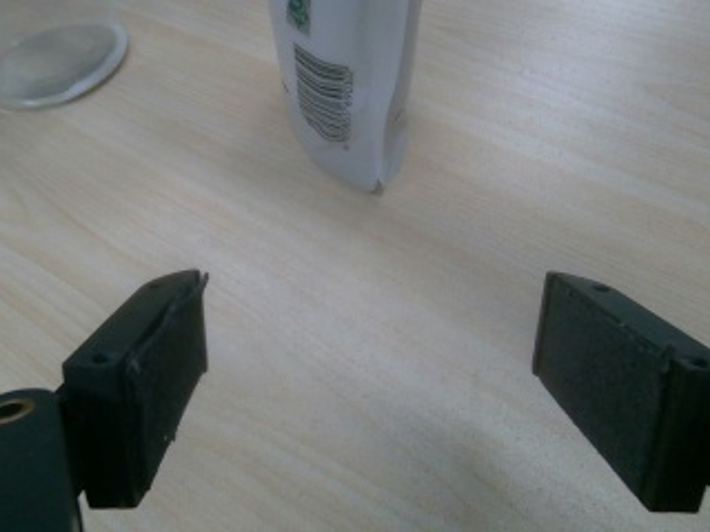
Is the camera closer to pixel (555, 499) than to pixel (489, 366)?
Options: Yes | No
Yes
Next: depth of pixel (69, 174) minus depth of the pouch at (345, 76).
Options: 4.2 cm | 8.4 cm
4.2 cm
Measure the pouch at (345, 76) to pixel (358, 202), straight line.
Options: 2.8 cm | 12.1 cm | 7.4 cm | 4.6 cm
4.6 cm
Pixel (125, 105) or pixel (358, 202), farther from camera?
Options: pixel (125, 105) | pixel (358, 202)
pixel (125, 105)
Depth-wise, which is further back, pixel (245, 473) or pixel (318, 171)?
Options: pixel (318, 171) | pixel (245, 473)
pixel (318, 171)
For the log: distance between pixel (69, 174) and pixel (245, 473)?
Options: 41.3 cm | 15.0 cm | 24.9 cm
15.0 cm
